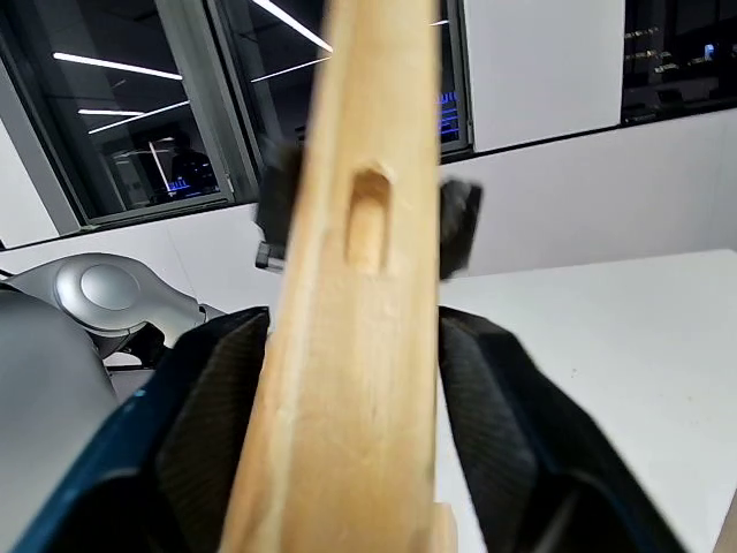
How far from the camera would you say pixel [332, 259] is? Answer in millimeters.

Close to 84 mm.

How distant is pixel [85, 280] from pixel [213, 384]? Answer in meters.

Close to 0.316 m.

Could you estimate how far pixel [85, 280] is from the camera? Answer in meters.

It's about 0.303 m away.

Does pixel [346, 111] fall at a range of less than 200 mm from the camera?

Yes.

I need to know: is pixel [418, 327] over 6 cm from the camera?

Yes.

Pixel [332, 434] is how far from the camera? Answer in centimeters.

It's roughly 7.2 cm from the lens.

